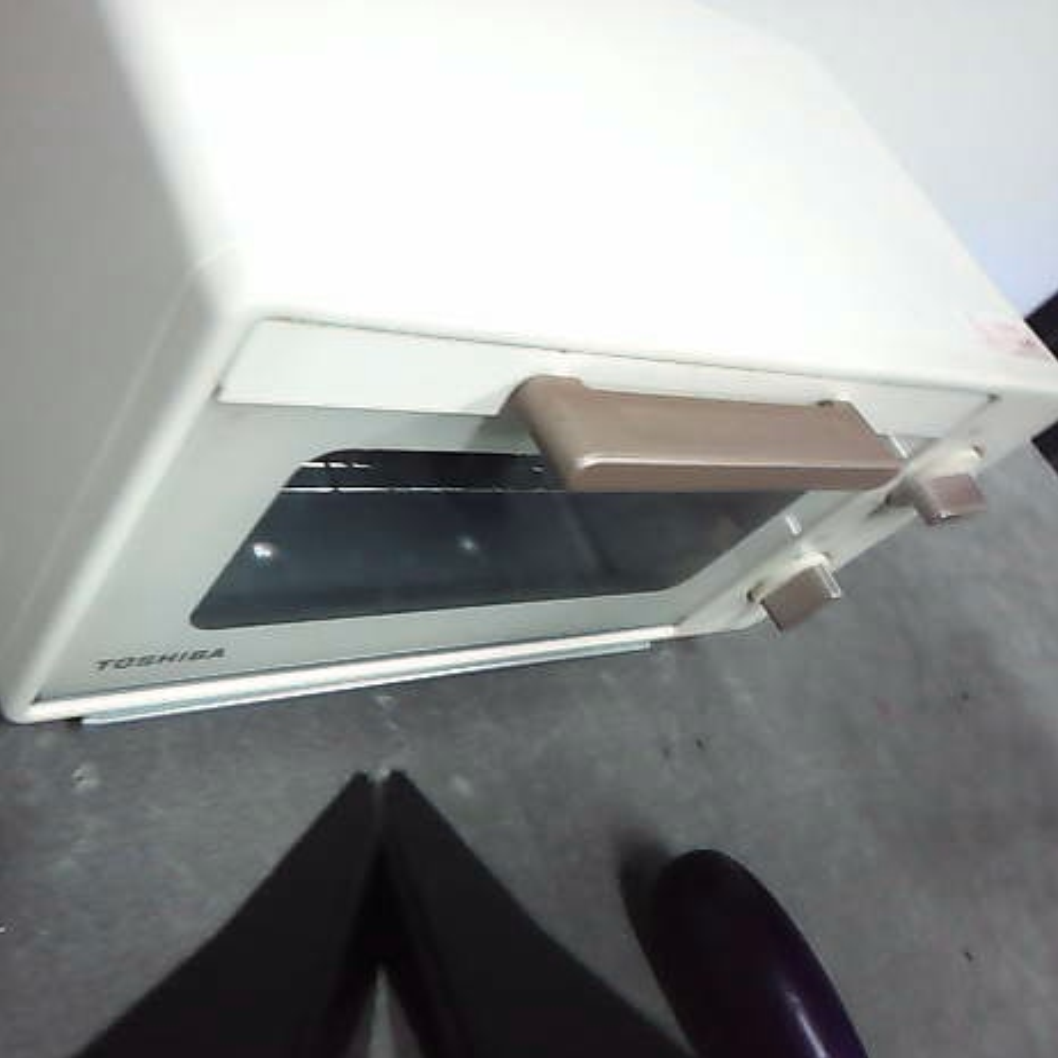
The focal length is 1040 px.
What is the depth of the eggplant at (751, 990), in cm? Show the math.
True span ~ 5.5 cm
Edges: (683, 1027), (816, 955)
Span in the image = sqrt((816 - 683)**2 + (1027 - 955)**2) = 151 px
Distance = focal length * true span / span in the image = 1040 * 5.5 / 151 = 37.9 cm
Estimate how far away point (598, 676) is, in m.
0.49
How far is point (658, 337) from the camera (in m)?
0.25
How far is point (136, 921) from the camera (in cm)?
32.0
